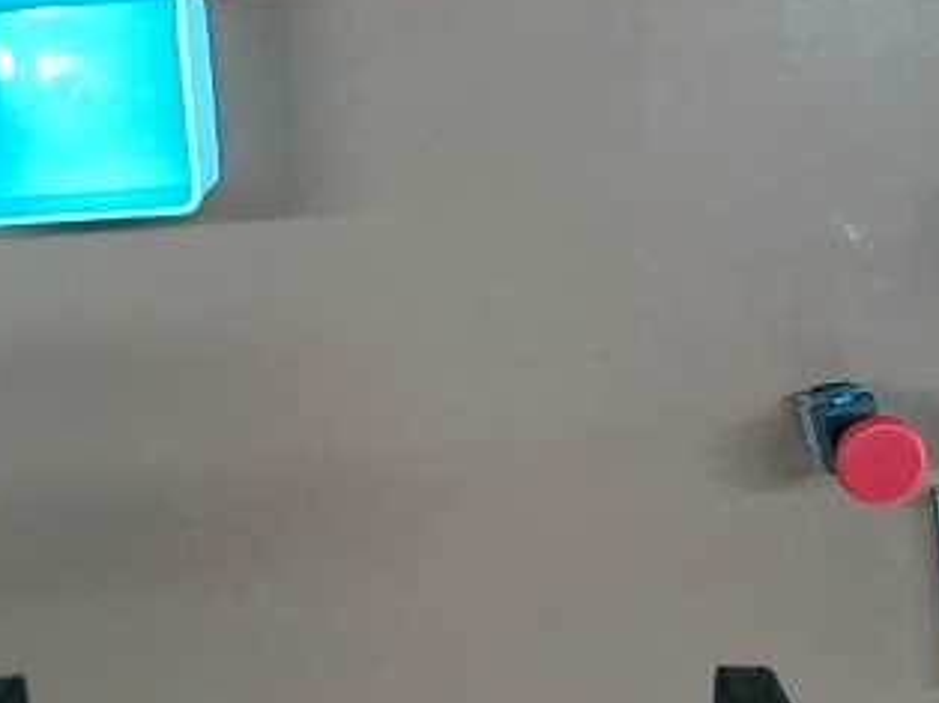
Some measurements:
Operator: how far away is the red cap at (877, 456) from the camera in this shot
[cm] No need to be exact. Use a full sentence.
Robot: From the lens, the red cap at (877, 456) is about 49 centimeters away.
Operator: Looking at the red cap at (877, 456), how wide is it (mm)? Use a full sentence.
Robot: The red cap at (877, 456) measures 38 millimeters across.
